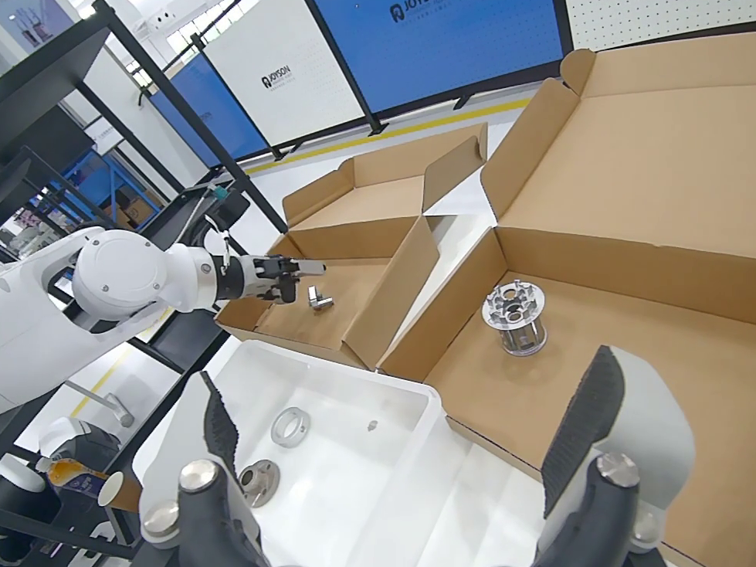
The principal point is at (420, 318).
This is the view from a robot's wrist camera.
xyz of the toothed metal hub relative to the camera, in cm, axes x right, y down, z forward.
(8.3, -1.5, 33.2)
